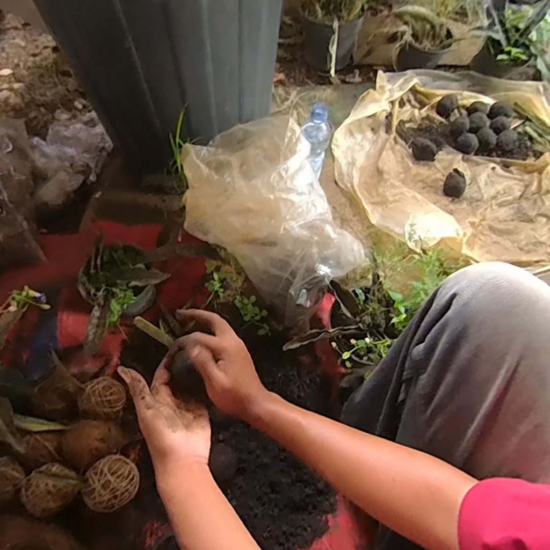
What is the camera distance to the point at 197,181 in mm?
621

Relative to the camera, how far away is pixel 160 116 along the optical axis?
2.177 ft

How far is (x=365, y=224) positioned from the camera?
872 millimetres

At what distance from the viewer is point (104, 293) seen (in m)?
0.663

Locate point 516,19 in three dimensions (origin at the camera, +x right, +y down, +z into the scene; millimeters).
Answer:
(727, -771, 1120)

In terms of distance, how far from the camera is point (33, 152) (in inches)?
34.03

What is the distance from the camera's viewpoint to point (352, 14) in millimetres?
1033

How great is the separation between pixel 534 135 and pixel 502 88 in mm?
173

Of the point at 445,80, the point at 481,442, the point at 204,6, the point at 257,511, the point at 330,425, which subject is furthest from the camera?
the point at 445,80

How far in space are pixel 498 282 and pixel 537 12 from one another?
107.8 centimetres

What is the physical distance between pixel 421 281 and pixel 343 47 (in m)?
0.836

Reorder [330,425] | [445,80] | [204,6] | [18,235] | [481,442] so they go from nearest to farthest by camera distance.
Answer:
1. [481,442]
2. [330,425]
3. [204,6]
4. [18,235]
5. [445,80]

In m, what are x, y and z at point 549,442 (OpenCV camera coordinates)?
(0.248, 0.151, 0.336)

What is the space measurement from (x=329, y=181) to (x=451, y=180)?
0.301 meters

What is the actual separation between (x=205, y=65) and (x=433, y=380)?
22.41 inches

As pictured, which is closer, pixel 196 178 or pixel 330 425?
pixel 330 425

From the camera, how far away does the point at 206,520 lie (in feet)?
1.134

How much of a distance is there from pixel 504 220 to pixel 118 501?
972mm

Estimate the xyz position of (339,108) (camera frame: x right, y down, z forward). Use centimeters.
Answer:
(18.5, -47.8, 106.8)

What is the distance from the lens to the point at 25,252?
0.782 meters

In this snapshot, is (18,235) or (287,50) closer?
(18,235)

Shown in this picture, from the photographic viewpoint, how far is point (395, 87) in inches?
41.80

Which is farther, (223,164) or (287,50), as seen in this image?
(287,50)
